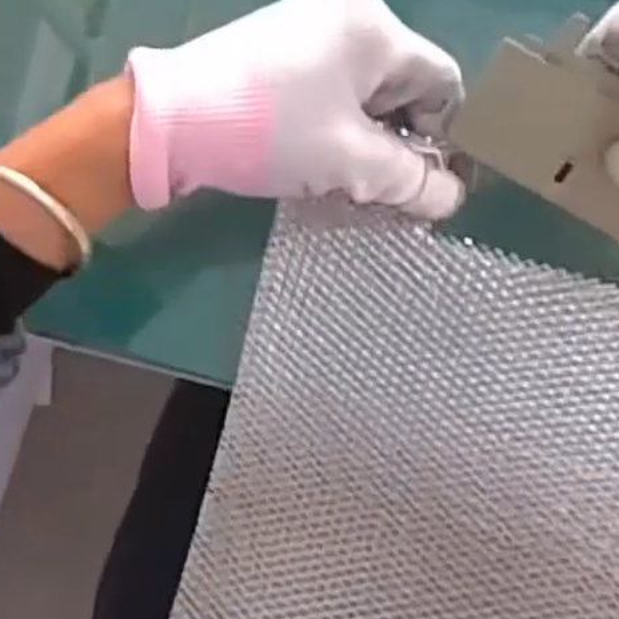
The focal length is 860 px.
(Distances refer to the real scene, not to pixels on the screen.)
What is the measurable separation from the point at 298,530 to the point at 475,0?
2.288 feet

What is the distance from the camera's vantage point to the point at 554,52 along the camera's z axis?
294 mm

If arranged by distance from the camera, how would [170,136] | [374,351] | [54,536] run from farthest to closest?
[54,536]
[374,351]
[170,136]

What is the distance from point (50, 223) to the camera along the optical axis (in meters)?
0.282

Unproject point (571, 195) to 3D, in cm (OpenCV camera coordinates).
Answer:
(9.2, -4.1, 31.3)

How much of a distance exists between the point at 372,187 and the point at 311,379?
0.110m

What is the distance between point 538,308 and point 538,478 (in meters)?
0.079

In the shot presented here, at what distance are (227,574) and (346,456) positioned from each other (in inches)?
3.07

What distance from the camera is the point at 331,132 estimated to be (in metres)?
0.285

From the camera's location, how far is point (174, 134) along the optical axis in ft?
0.888

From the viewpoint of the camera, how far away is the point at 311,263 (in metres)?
0.359

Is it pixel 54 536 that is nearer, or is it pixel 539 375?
pixel 539 375

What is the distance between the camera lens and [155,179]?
0.281 metres

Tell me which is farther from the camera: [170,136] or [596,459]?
[596,459]

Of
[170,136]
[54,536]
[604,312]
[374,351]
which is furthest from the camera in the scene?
[54,536]

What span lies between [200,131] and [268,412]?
154 mm

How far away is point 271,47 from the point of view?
10.94 inches

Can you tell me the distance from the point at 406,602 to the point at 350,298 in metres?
0.140

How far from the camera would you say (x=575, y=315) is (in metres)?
0.340

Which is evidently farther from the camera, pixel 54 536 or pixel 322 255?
pixel 54 536

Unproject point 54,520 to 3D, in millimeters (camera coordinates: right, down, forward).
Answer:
(-376, 309, 1255)

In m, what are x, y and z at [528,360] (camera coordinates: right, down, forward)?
(0.087, 0.020, 0.354)

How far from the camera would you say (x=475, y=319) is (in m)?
0.353
